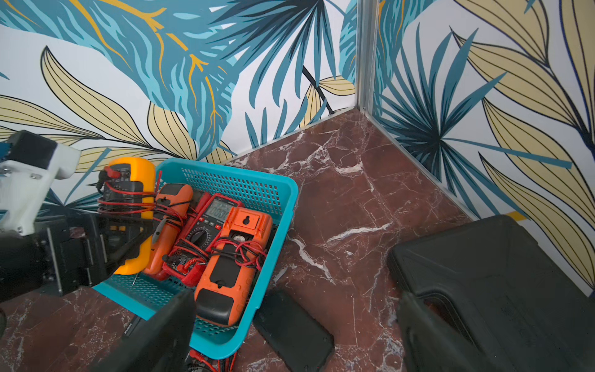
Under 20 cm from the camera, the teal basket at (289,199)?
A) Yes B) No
B
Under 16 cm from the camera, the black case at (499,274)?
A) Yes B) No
B
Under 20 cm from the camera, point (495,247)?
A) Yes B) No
B
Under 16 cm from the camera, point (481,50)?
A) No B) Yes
A
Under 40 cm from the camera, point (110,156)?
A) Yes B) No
B
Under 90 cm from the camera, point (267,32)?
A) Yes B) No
A
